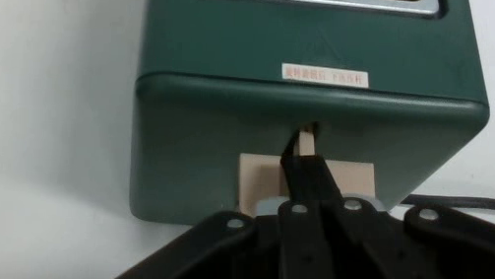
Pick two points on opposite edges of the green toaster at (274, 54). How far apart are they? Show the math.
True size ≈ 12.2 cm
Edges: (141, 54), (478, 54)
Size in the image = 478 − 141 = 337 px
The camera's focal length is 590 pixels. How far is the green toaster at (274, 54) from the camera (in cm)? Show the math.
Distance from the camera = focal length × true size / size in the image = 590 × 12.2 / 337 = 21.4 cm
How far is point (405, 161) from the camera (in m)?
0.237
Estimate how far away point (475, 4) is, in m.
0.439
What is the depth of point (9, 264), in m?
0.317
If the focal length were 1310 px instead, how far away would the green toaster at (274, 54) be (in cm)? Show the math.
Distance from the camera = focal length × true size / size in the image = 1310 × 12.2 / 337 = 47.4 cm
